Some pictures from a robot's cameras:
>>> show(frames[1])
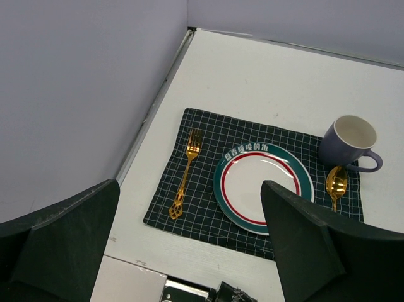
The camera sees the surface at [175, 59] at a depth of 735mm.
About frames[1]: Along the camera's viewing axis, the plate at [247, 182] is 502mm out.
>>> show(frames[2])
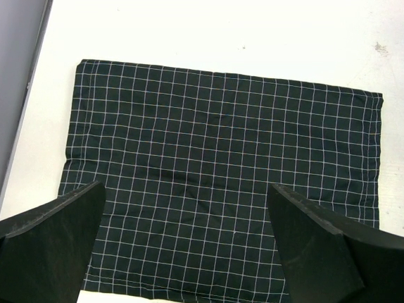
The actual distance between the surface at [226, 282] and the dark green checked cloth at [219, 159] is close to 147mm.
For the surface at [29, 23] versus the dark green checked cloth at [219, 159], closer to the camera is the dark green checked cloth at [219, 159].
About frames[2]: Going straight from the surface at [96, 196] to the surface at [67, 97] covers 283mm.
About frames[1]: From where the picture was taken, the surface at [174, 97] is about 624mm away.
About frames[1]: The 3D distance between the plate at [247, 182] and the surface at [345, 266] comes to 443mm.
